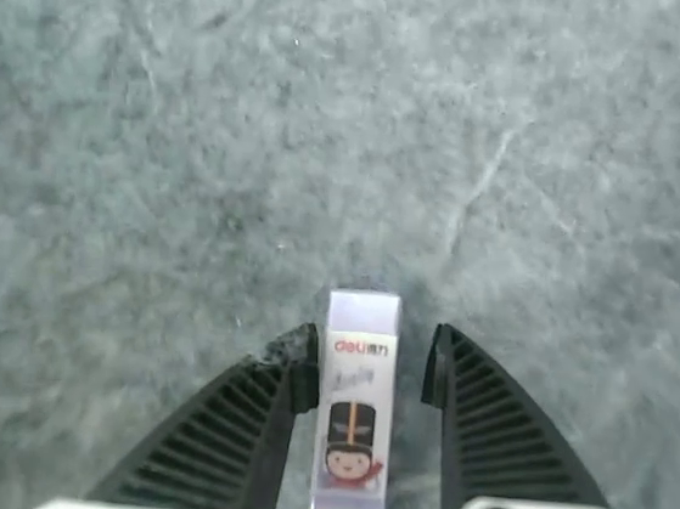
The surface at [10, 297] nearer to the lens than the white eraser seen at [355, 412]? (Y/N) N
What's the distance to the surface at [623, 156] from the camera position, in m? ~0.157 metres
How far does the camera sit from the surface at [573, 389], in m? ~0.147 metres
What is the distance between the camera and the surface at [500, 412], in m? ~0.102 metres
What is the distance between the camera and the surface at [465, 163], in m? ~0.160 metres
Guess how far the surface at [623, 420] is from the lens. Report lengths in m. ~0.144 metres
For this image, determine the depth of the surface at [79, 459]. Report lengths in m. ~0.151 metres
